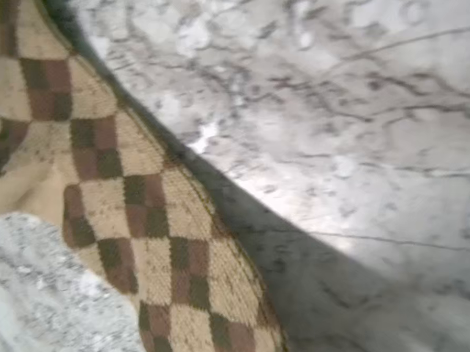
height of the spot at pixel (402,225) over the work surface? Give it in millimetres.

0 millimeters.

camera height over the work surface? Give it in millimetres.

100 millimeters.

